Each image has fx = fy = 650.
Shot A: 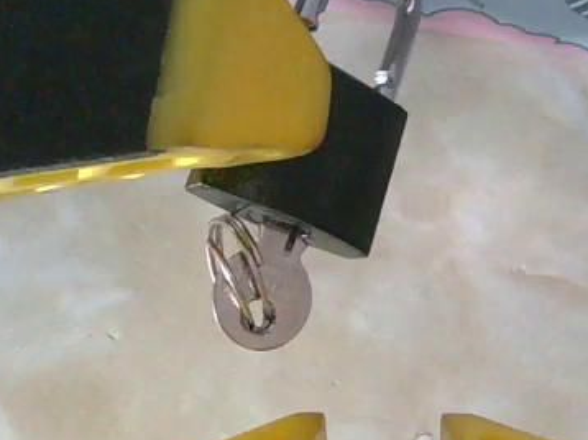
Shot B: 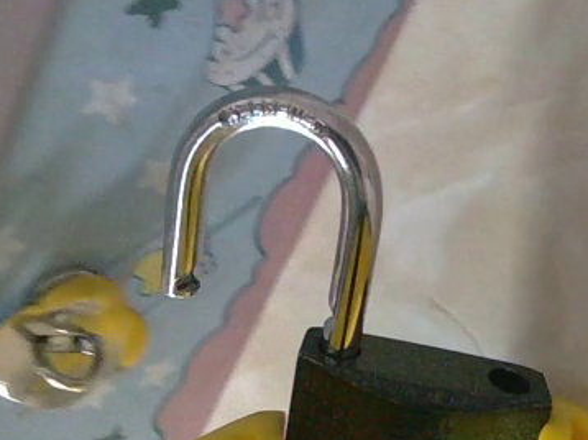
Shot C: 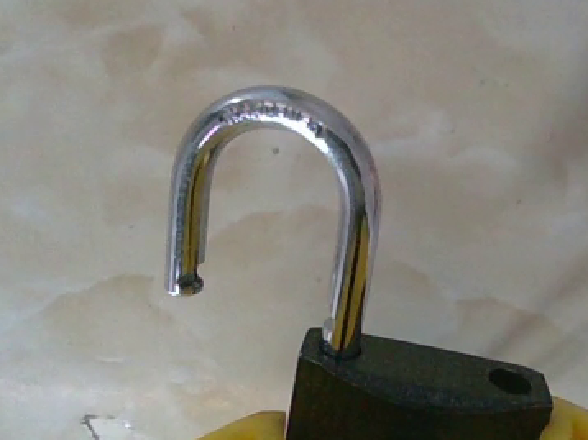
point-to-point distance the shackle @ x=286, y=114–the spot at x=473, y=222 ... 39 mm
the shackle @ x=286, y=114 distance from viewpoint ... 84 mm
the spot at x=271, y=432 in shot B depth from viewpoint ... 85 mm
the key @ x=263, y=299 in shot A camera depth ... 106 mm
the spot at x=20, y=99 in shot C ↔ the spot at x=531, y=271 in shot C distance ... 87 mm
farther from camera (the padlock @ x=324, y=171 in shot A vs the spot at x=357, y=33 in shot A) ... the spot at x=357, y=33 in shot A
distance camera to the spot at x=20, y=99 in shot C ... 107 mm
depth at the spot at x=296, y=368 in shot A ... 144 mm
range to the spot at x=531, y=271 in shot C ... 104 mm
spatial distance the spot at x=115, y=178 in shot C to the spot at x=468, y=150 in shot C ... 57 mm
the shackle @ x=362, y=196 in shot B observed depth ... 81 mm
